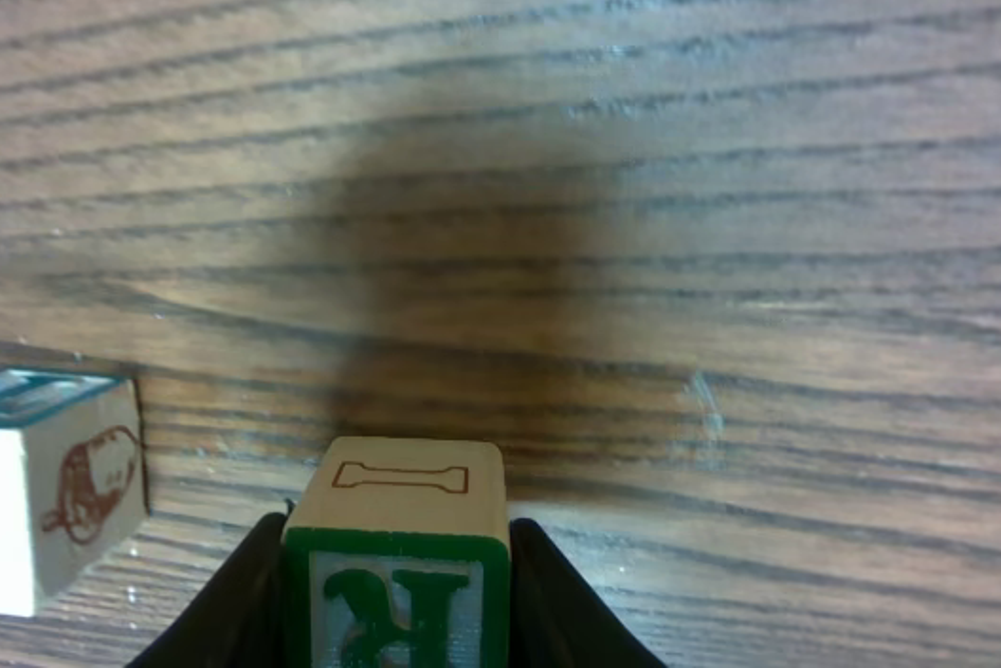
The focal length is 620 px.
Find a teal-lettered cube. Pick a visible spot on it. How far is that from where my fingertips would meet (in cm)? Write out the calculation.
Where the fingertips would meet: pixel (416, 550), depth ≈ 9.5 cm
Teal-lettered cube: pixel (395, 534), depth ≈ 7.6 cm
Ahead = object depth - fingertip depth = 7.6 - 9.5 = -1.9 cm
Right of the fingertips ≈ -0.3 cm
Down from the fingertips ≈ -0.9 cm
Total distance = √(ahead² + right² + down²) = √((-1.9)² + (-0.3)² + (-0.9)²) = 2.1 cm
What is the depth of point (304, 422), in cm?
11.2
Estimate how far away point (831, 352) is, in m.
0.096
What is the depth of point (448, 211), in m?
0.101
